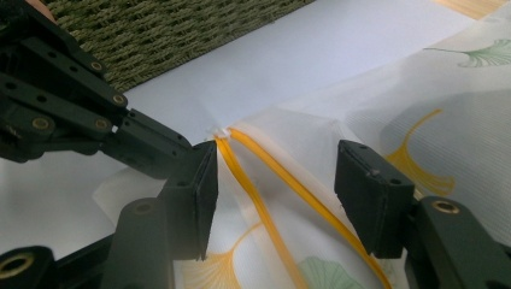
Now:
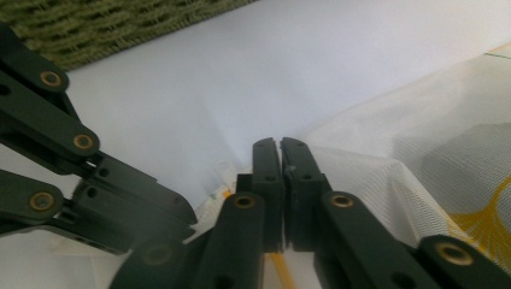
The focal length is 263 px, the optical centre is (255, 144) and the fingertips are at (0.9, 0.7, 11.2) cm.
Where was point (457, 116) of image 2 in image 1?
[394, 92]
